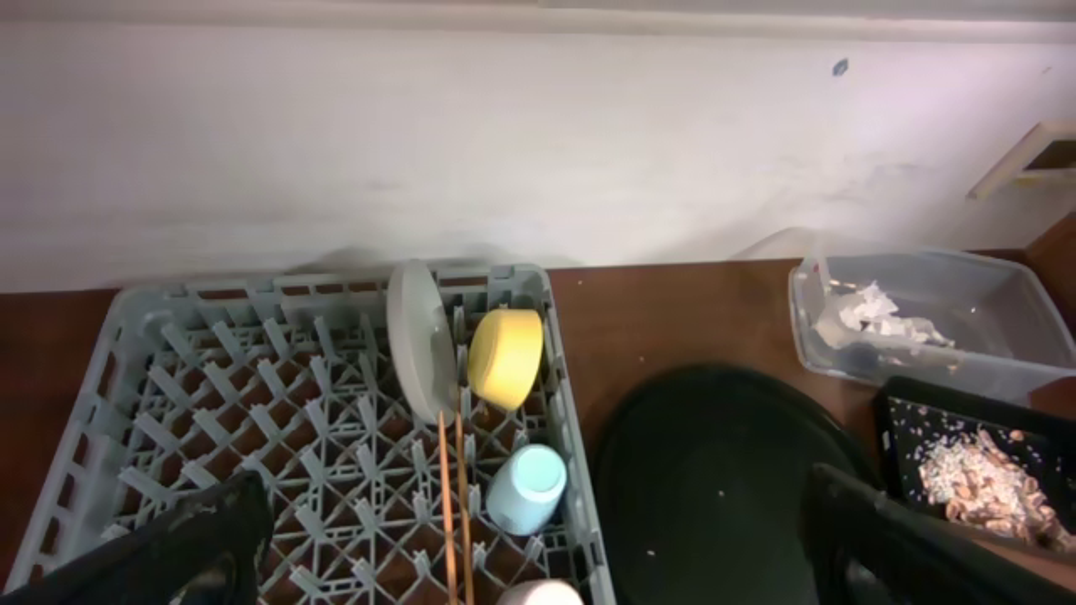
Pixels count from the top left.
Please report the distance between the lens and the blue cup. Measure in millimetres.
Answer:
about 521 mm
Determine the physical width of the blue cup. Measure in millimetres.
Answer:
about 71 mm
